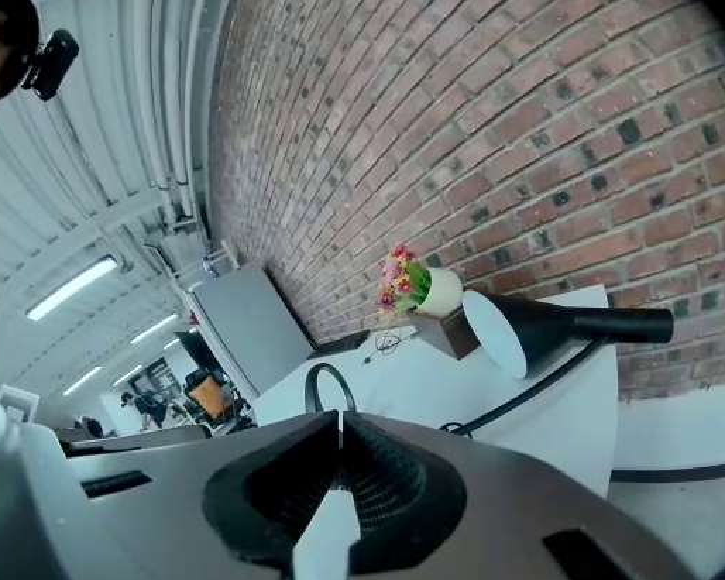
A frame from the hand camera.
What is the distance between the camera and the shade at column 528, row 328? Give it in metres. 0.227
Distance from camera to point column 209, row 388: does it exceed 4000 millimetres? no
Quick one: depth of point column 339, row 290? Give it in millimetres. 1006
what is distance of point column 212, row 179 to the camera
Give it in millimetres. 1536
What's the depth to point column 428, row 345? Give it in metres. 0.541
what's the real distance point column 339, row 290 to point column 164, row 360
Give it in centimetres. 567.7
